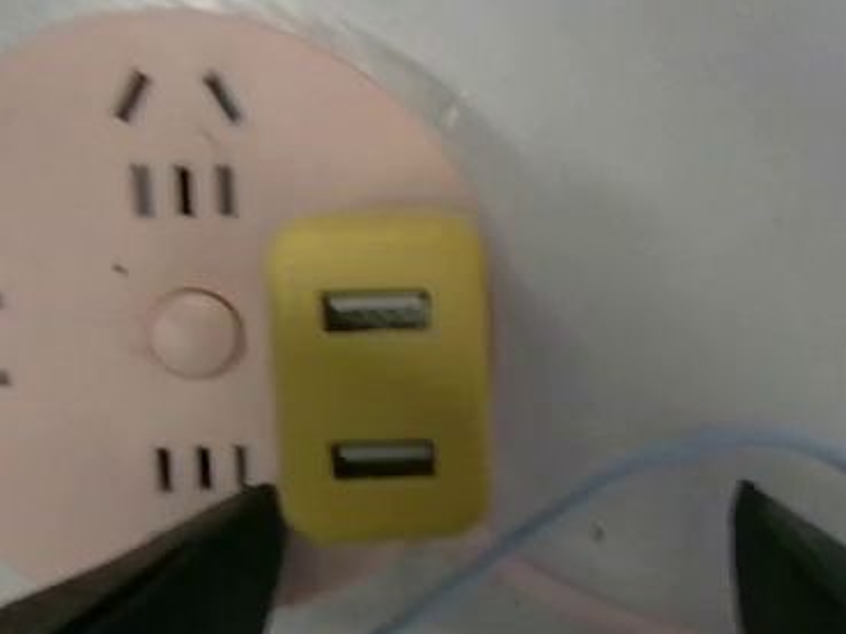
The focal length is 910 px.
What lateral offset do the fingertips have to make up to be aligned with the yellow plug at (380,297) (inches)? Left 0.5 in.
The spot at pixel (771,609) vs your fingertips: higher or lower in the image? Lower.
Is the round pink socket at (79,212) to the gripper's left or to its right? Left.
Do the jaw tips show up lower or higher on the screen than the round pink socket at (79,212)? Lower.
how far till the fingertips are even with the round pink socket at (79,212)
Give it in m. 0.030 m.
